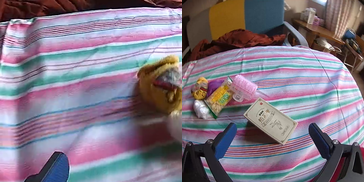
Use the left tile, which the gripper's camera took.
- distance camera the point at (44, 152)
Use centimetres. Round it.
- Maybe 22cm.
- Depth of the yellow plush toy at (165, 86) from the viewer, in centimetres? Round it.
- The camera is 21cm from the yellow plush toy at (165, 86).
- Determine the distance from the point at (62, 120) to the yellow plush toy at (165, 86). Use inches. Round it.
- Somewhere around 5in.
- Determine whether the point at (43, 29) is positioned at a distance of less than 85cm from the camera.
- Yes.
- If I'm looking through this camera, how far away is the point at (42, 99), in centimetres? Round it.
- 26cm.
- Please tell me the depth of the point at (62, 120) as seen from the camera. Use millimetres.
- Approximately 241mm.
